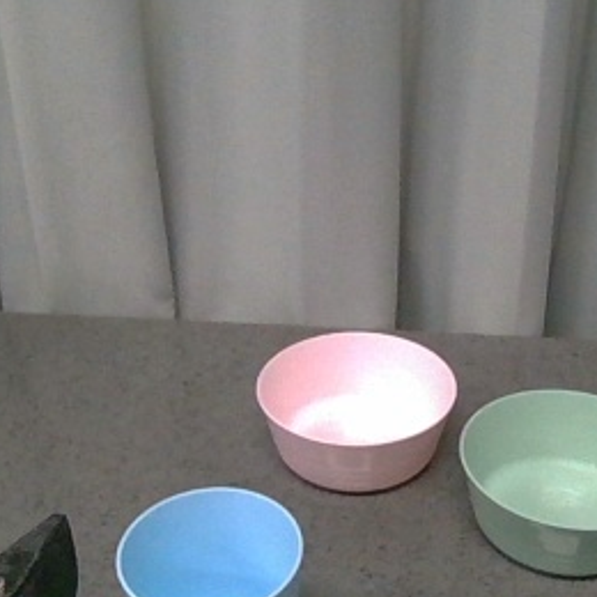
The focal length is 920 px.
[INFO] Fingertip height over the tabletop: 0.281 metres
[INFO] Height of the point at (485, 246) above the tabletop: 0.071 metres
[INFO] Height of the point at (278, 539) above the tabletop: 0.068 metres
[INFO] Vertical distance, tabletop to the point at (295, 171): 0.127 metres
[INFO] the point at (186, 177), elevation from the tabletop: 0.115 metres
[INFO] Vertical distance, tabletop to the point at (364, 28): 0.226 metres
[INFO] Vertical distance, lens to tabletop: 0.351 metres
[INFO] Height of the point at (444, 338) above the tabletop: 0.000 metres
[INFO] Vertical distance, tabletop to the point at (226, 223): 0.082 metres
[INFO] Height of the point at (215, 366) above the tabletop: 0.000 metres
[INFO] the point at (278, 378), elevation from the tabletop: 0.037 metres
